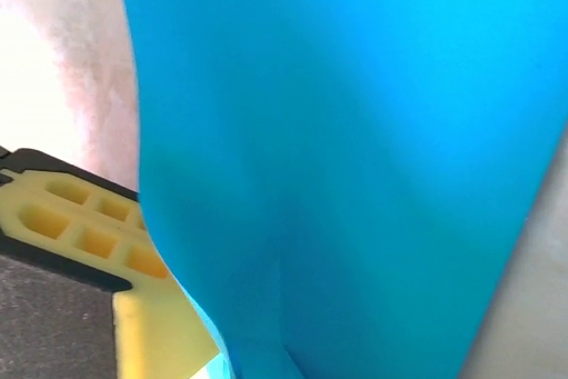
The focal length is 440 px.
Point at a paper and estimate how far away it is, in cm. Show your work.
Location: (349, 157)
Edges: (145, 214), (527, 214)
Apparent span = 527 - 145 = 382 px
Actual span ~ 7.9 cm
Depth = focal length * actual span / apparent span = 440 * 7.9 / 382 = 9.1 cm
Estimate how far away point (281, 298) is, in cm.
10.7
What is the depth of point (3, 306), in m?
0.08
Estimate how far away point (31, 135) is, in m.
0.23
